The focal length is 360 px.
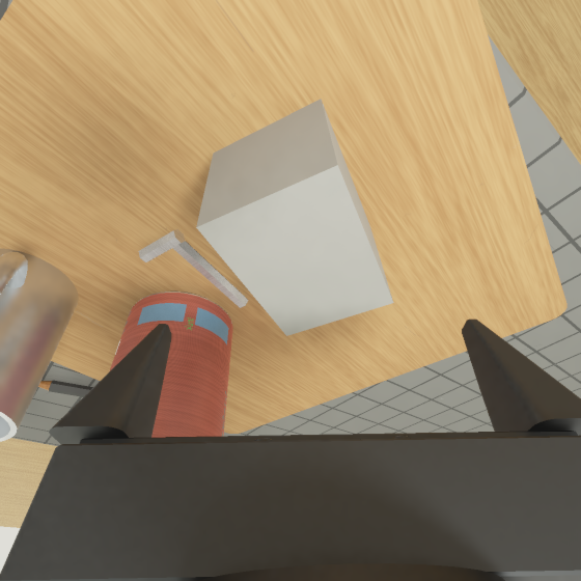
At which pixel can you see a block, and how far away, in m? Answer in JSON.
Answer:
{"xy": [294, 223], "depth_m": 0.137}

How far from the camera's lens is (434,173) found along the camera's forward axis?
19.0 centimetres

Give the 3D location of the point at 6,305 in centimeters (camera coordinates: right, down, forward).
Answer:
(-15.2, 0.8, 19.5)

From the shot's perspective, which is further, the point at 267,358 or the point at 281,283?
the point at 267,358

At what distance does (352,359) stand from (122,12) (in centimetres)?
27.2

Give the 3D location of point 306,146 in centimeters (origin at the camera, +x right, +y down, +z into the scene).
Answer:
(0.6, -5.5, 13.8)

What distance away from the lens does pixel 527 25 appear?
66.4cm

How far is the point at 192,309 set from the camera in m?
0.235

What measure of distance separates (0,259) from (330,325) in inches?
8.06

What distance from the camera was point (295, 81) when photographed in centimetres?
15.5

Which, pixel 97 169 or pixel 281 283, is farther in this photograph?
pixel 97 169

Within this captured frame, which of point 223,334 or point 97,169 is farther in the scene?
point 223,334

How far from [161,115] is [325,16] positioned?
8.0cm

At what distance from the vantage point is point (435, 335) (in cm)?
29.7

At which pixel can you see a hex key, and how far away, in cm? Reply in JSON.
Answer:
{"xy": [196, 260], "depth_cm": 21.7}

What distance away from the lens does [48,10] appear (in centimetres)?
13.5

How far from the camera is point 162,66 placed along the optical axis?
149 mm

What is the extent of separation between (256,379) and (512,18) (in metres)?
0.783

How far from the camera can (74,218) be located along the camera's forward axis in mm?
201
